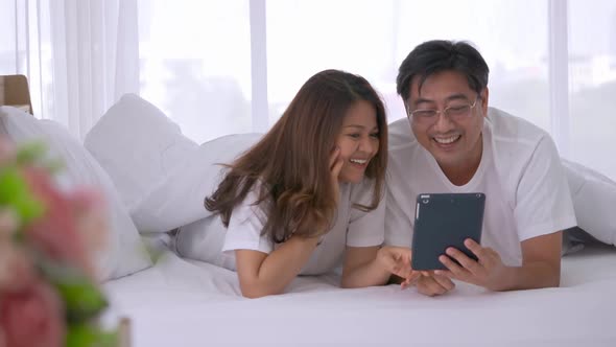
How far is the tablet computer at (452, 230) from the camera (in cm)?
254.7
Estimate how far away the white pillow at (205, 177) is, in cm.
307.7
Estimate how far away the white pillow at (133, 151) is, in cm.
328.0
